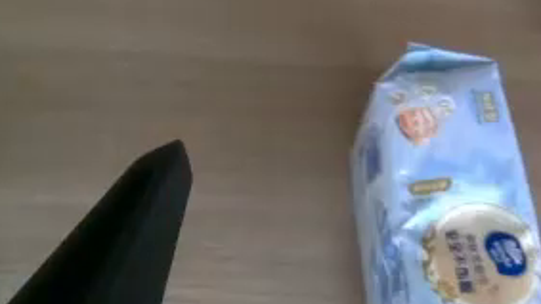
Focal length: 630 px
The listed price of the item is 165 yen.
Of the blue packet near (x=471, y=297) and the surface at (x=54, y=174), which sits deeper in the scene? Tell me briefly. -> The surface at (x=54, y=174), by depth.
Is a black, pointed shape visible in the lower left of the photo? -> Yes, a black, pointed shape is visible in the lower left.
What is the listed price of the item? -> The listed price of the item is 165 yen.
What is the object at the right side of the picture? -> It is a light blue packet with printed packaging.
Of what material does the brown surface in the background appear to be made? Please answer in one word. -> Wood
